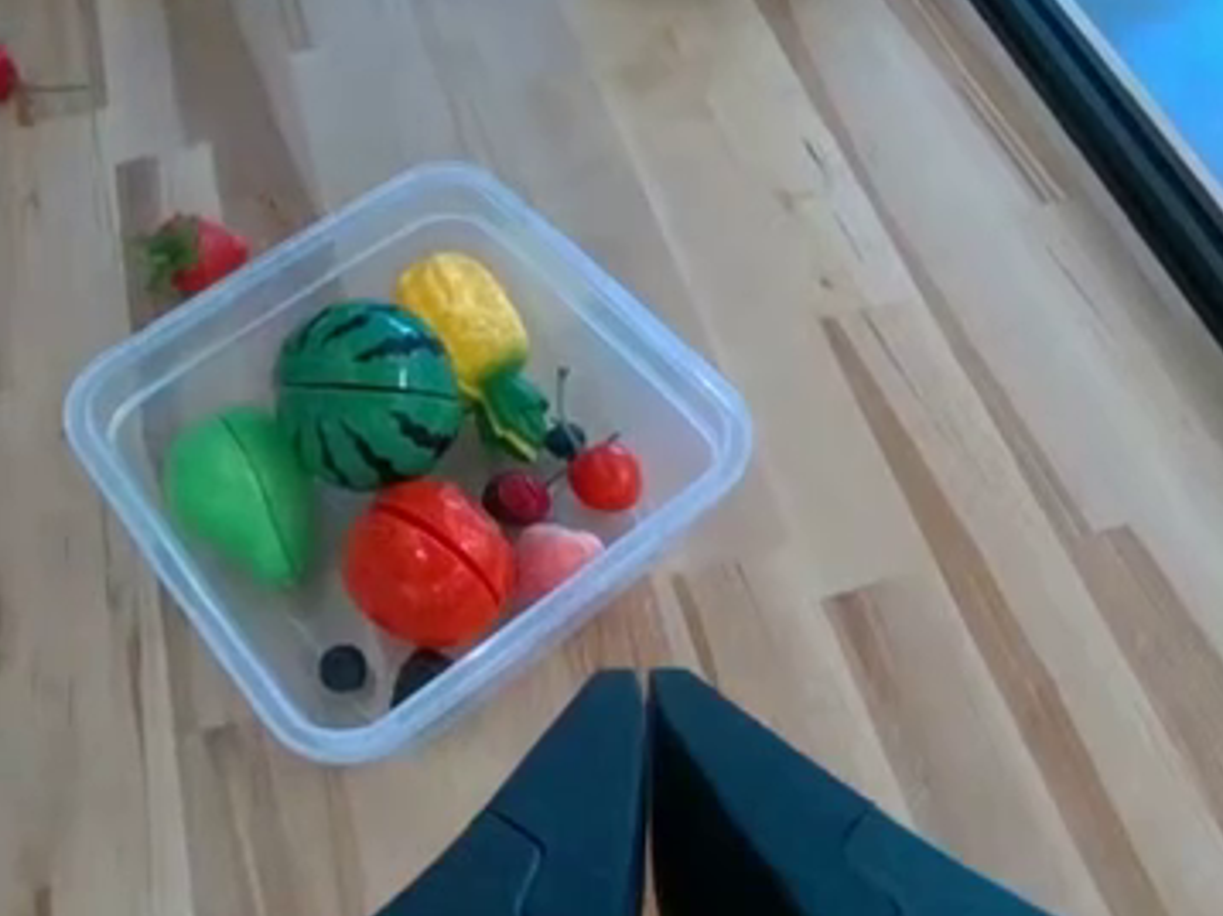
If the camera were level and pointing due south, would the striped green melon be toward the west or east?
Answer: east
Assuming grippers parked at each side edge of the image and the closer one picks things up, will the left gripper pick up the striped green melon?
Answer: yes
